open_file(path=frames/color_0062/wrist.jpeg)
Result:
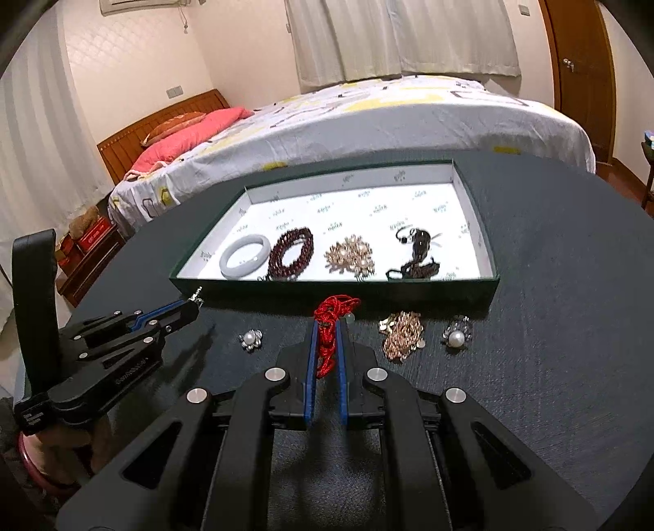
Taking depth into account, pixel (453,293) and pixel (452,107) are 46.5 cm apart.
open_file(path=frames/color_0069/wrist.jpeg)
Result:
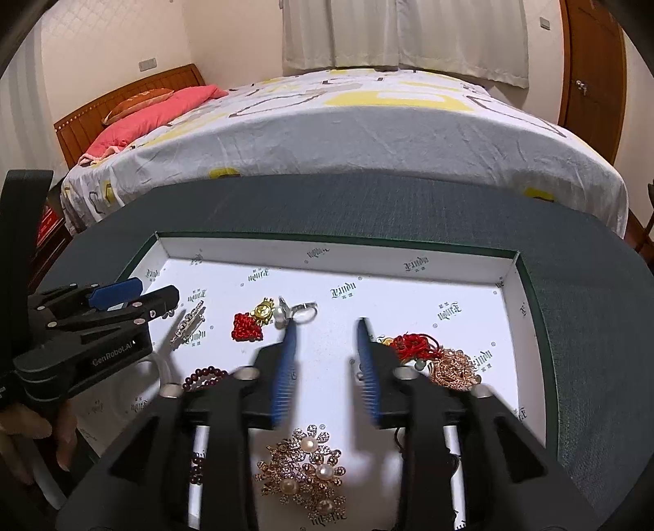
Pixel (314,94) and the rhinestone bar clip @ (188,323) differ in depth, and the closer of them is the rhinestone bar clip @ (188,323).
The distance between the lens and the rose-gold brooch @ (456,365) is 12.7 cm.
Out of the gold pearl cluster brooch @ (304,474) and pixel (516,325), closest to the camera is the gold pearl cluster brooch @ (304,474).
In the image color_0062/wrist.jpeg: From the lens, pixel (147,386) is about 18.9 cm away.
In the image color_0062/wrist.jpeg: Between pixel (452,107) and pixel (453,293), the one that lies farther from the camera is pixel (452,107).
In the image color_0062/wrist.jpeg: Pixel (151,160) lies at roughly 106.7 cm from the camera.
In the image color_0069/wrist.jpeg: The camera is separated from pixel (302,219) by 28.4 cm.
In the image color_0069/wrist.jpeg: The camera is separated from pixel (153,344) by 16.4 cm.
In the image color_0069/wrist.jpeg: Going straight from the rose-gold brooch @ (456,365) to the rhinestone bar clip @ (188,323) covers 19.3 cm.
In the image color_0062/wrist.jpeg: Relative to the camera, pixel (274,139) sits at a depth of 60.0 cm.
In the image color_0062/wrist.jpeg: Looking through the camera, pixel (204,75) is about 166.3 cm away.
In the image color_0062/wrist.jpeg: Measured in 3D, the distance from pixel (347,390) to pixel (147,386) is 24.2 cm.
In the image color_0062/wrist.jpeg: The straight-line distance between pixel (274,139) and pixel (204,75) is 206.0 cm.
